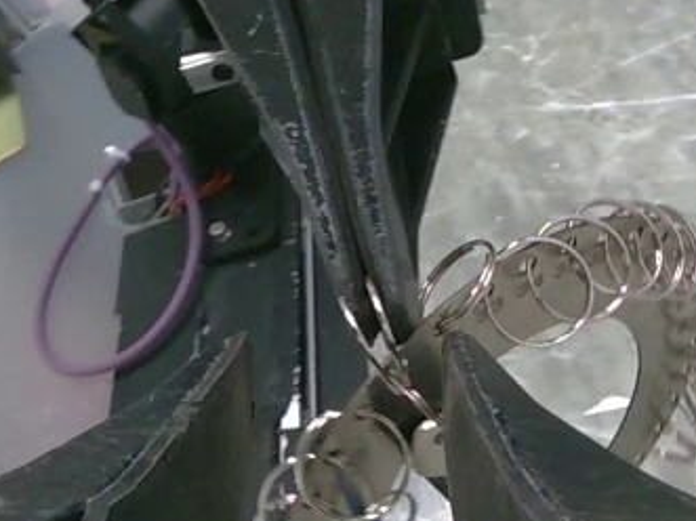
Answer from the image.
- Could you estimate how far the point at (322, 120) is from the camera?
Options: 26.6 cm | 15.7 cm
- 15.7 cm
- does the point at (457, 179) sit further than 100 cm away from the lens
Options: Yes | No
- No
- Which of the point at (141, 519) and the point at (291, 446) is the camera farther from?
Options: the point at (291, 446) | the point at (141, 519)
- the point at (291, 446)
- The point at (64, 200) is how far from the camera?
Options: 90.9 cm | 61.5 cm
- 61.5 cm
